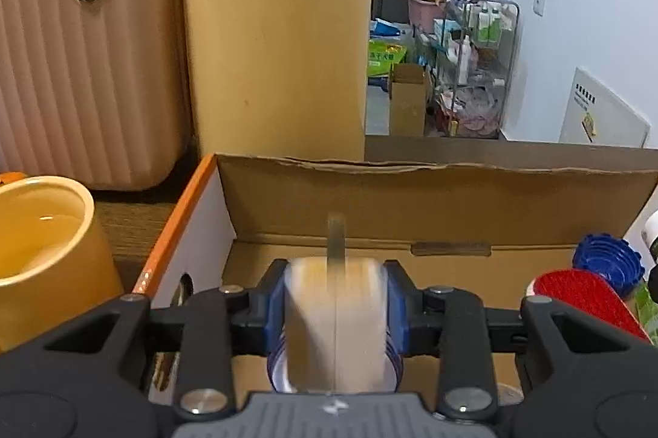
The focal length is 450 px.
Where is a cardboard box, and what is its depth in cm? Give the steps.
Location: (407, 78)
Opposite edges: (390, 99), (427, 100)
Size in the image = √((427 − 390)² + (100 − 99)²) = 37 px
Real size ≈ 16.8 cm
Depth = focal length × real size ÷ size in the image = 450 × 16.8 ÷ 37 = 204.3 cm
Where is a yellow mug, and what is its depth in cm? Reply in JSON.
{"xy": [31, 250], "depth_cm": 23.1}
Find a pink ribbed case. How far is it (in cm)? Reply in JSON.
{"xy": [14, 72], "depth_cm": 27.4}
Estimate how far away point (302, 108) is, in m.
0.309
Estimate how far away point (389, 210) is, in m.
0.292
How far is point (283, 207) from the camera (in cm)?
29.2
